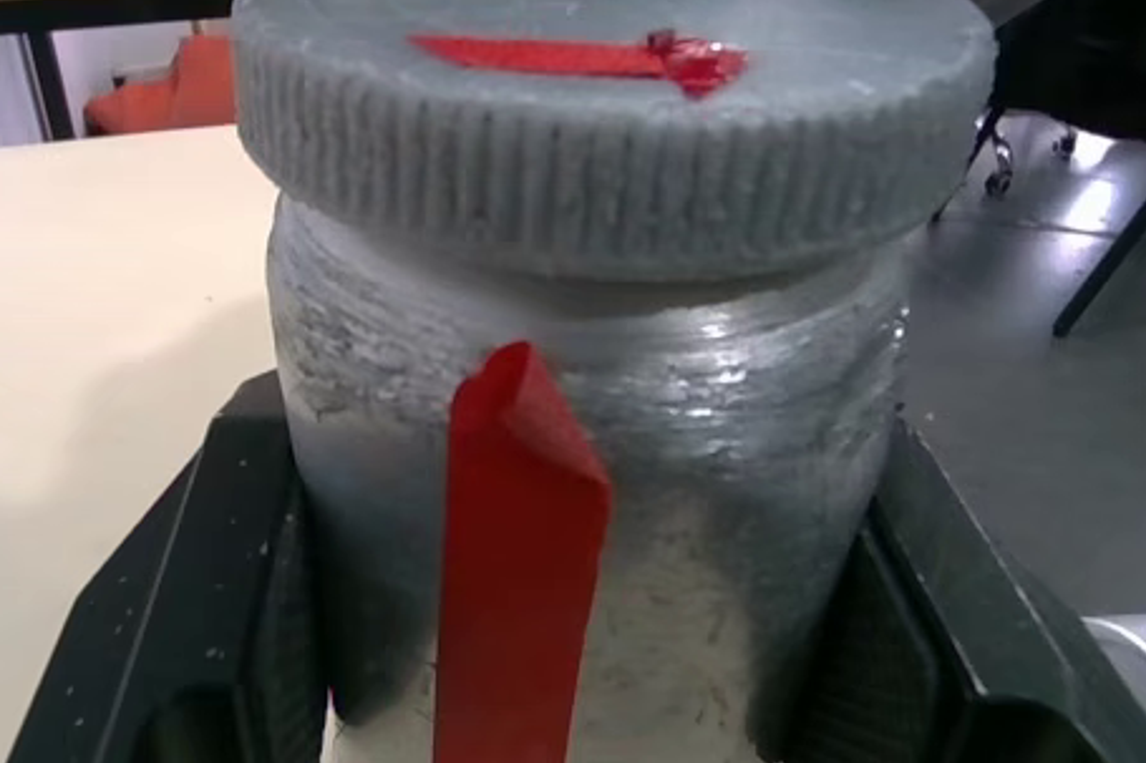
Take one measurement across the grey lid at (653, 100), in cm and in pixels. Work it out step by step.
Actual span ~ 4.4 cm
Opposite edges: (238, 70), (971, 123)
Span in the image = sqrt((971 - 238)**2 + (123 - 70)**2) = 735 px
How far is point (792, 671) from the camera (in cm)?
7.1
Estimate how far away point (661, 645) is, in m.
0.06
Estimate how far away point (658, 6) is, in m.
0.07
